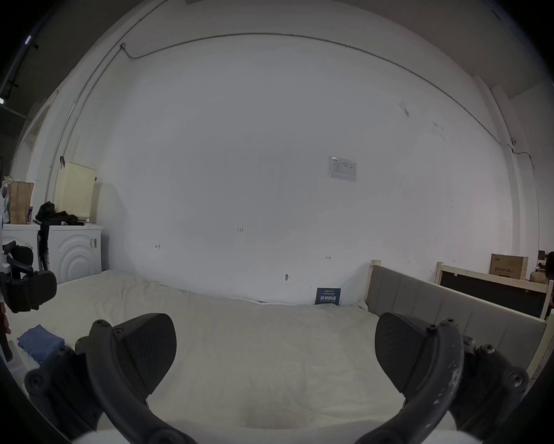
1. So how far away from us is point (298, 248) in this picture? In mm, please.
~1151 mm.
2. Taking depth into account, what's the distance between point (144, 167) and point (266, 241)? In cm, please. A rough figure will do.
~118 cm.
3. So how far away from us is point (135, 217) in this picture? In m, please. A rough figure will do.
~1.14 m.
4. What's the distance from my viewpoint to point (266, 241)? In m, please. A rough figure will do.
~1.15 m.
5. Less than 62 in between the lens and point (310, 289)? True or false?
True.
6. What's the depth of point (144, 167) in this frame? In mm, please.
~1157 mm.
